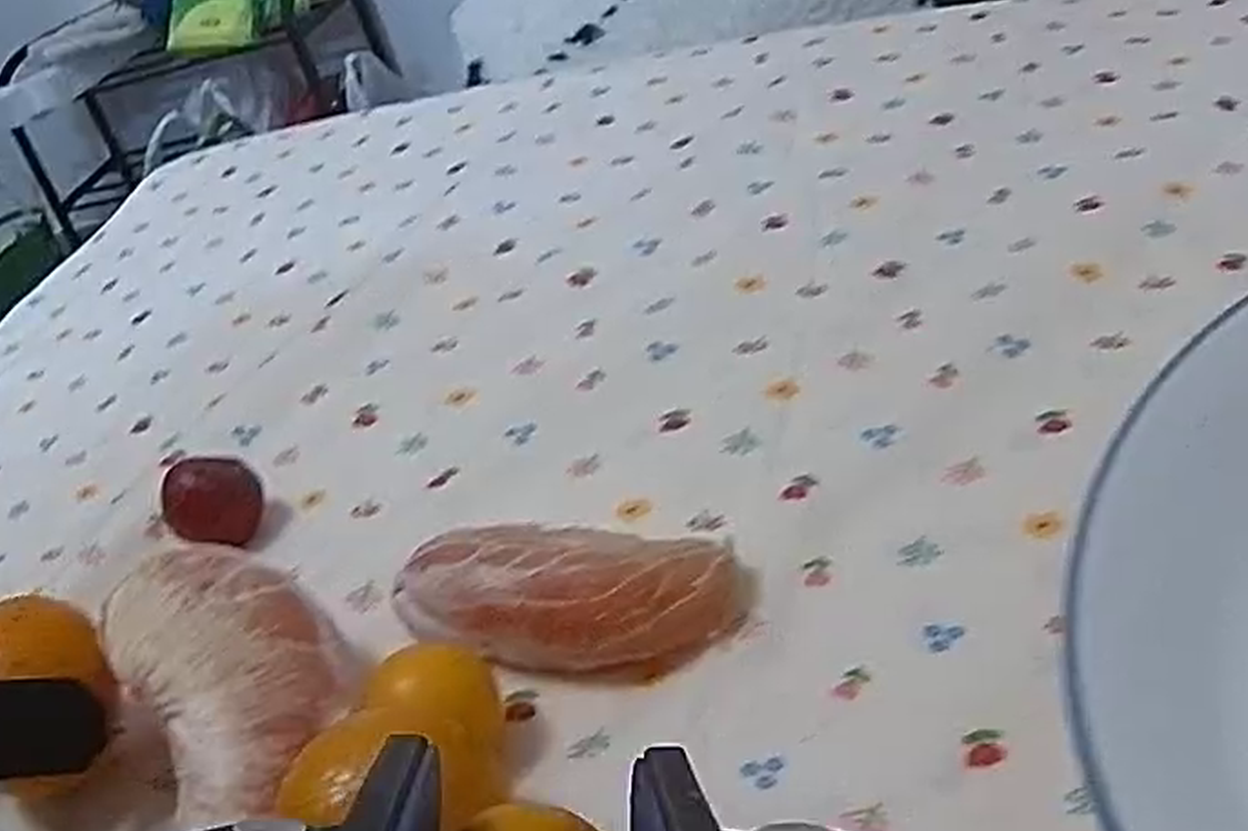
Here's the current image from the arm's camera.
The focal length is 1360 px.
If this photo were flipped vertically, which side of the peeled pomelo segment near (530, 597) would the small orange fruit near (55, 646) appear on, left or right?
Left.

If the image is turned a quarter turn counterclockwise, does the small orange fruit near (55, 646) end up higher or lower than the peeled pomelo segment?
Lower.

